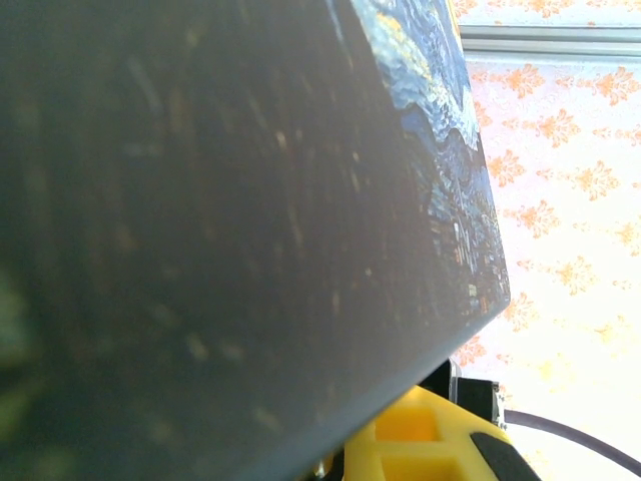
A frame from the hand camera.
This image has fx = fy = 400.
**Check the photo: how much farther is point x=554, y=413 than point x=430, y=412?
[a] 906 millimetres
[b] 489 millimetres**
b

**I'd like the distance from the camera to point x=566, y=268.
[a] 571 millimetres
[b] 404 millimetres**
a

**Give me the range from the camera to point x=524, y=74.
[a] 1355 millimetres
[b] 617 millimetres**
b

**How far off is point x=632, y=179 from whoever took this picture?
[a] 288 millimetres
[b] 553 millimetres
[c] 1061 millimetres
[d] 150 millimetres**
b

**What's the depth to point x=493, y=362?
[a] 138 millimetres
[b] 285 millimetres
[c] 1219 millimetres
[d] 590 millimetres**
d

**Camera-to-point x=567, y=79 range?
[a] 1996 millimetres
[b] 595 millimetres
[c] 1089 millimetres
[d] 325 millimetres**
b

